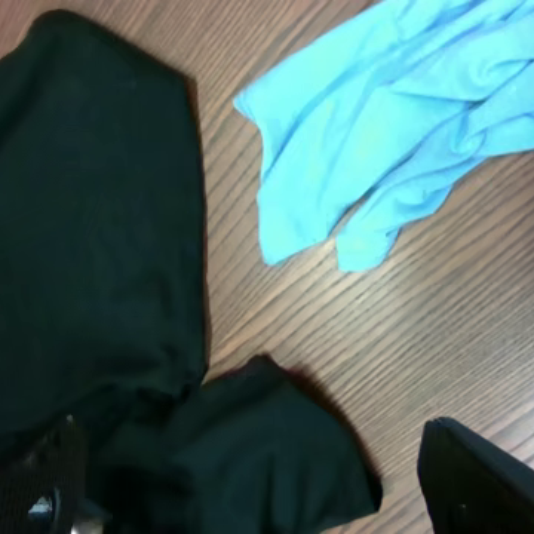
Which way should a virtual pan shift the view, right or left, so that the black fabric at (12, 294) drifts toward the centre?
Left
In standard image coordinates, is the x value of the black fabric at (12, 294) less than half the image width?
Yes
